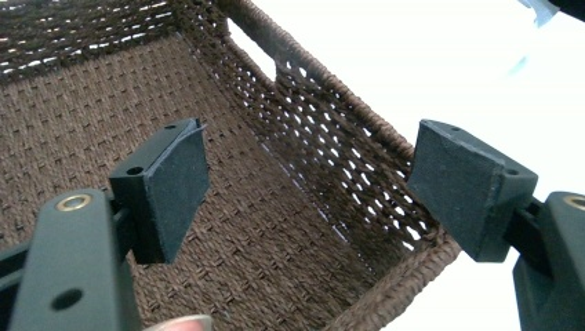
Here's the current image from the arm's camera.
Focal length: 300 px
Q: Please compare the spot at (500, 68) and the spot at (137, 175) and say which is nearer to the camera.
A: The spot at (137, 175)
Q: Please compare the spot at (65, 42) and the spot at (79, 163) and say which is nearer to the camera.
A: The spot at (79, 163)
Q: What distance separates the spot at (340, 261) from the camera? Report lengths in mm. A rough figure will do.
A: 224 millimeters
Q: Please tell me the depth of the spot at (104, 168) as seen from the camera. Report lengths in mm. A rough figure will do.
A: 251 millimeters
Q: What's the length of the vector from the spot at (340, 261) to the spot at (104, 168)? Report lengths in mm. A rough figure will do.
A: 208 millimeters
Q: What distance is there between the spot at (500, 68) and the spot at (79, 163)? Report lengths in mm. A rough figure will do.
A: 486 millimeters
